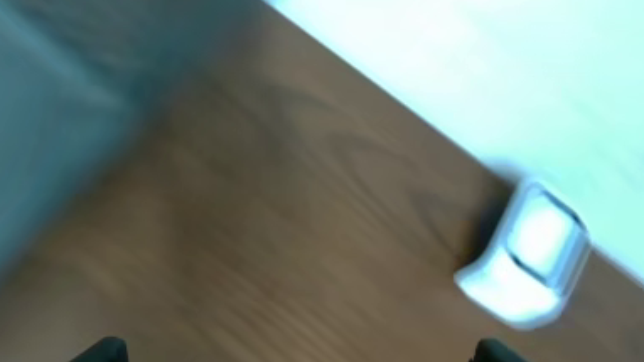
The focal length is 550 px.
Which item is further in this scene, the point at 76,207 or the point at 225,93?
the point at 225,93

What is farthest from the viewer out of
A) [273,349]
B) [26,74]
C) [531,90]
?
[531,90]

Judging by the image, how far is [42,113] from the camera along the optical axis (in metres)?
0.416

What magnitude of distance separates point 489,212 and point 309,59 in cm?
27.4

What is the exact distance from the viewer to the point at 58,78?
0.430 m

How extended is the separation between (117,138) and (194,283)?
137 millimetres

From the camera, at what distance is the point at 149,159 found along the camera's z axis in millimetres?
477

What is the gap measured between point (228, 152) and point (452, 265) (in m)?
0.268

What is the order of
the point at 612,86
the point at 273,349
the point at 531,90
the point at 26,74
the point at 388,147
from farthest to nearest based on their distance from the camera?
the point at 388,147, the point at 531,90, the point at 612,86, the point at 273,349, the point at 26,74

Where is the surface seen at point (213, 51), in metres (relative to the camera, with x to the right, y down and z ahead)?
(-0.110, -0.131, 0.547)

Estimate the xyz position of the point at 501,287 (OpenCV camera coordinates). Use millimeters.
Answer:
(176, 105, 550)

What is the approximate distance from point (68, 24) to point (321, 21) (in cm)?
26.3

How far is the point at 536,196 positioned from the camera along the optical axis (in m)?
0.564

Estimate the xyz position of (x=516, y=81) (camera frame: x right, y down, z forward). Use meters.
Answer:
(0.194, -0.100, 0.557)

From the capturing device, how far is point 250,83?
0.553 metres

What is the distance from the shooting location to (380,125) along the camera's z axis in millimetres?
616

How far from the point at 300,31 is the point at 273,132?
0.137 meters

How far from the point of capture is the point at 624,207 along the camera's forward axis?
63.6 centimetres

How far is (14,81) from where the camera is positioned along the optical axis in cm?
41.3

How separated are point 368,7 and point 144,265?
13.02 inches

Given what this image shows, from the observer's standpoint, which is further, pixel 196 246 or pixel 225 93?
pixel 225 93

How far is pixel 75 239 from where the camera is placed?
0.424 metres

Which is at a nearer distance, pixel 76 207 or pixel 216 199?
pixel 76 207
